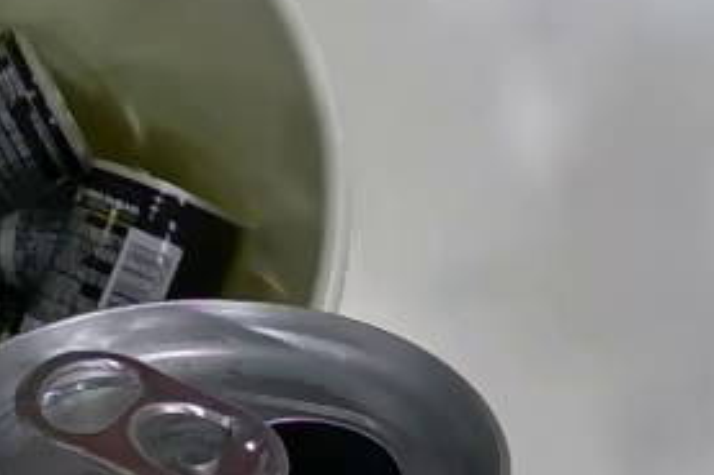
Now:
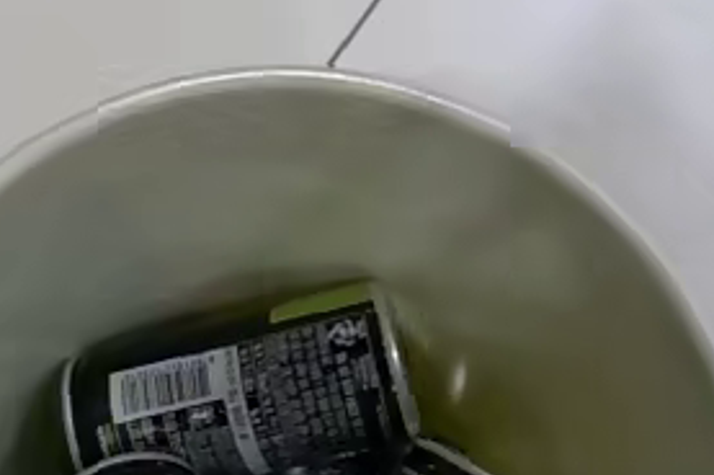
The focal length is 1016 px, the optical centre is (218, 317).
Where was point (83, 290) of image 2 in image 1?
out of view
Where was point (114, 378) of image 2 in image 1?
out of view
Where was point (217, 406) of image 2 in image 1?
out of view
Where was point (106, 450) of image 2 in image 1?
out of view
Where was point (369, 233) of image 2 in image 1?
out of view
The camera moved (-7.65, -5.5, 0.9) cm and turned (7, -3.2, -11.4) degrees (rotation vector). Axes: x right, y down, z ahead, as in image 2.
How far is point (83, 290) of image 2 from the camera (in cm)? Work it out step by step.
Same point in image 1: out of view, so can't triangulate
Estimated depth ≈ 30.5 cm
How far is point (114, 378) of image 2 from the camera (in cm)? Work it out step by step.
Same point in image 1: out of view, so can't triangulate
Estimated depth ≈ 31.4 cm
